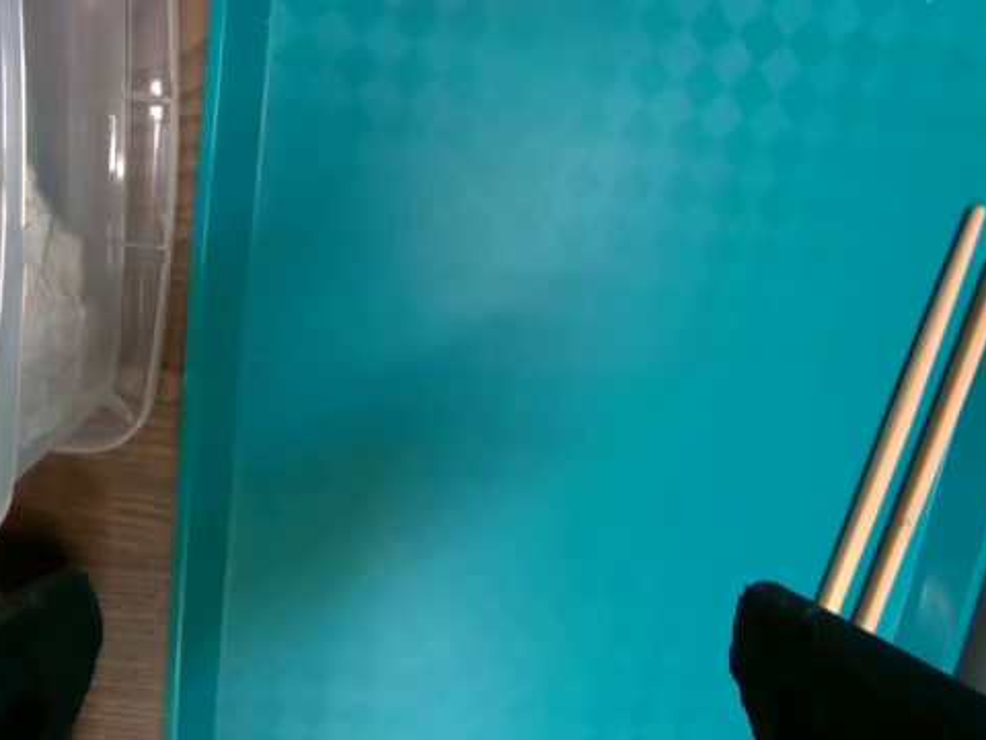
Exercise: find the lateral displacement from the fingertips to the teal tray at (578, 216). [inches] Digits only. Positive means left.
-2.2
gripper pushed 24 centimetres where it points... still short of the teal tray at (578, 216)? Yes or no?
No.
